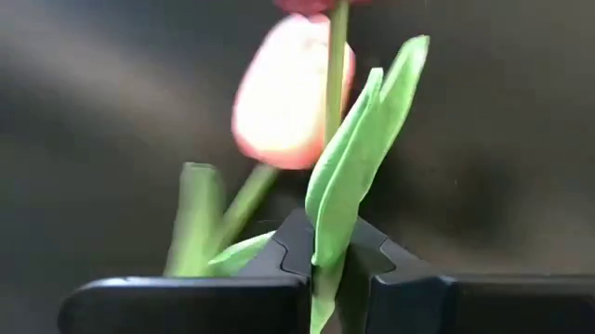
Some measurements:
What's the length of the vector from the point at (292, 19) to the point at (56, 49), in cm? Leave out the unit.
12.8
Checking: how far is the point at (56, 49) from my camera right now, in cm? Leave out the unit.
15.5
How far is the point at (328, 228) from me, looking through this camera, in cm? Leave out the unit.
7.8
